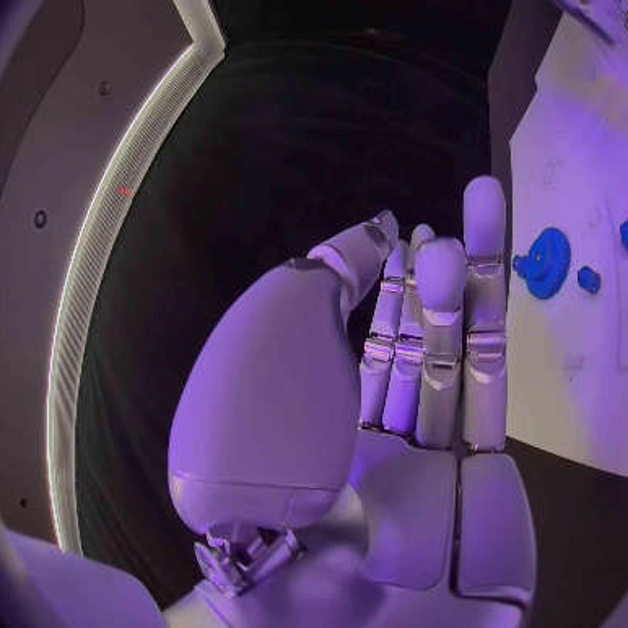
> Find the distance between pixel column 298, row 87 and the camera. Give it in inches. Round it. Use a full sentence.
From the lens, pixel column 298, row 87 is about 32 in away.
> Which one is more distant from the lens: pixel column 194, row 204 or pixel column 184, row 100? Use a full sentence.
When pixel column 194, row 204 and pixel column 184, row 100 are compared by camera distance, the farther is pixel column 184, row 100.
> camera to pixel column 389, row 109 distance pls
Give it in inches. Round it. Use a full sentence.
From the lens, pixel column 389, row 109 is about 27 in away.
